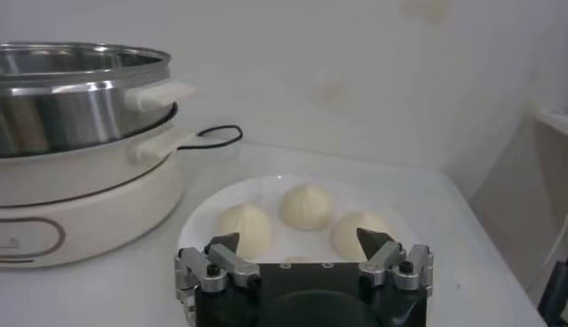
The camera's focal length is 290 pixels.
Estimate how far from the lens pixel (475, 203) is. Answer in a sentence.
That's 66.0 cm.
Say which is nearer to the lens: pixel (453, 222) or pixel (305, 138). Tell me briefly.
Pixel (453, 222).
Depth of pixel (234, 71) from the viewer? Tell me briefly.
Maybe 62.3 cm.
